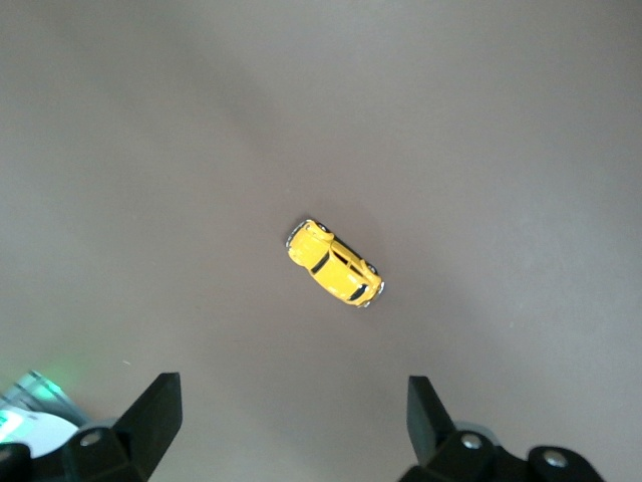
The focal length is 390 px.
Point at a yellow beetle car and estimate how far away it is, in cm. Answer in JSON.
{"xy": [337, 268], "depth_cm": 38.8}
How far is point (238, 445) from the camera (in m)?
0.524
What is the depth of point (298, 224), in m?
0.414
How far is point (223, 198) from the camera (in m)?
0.417
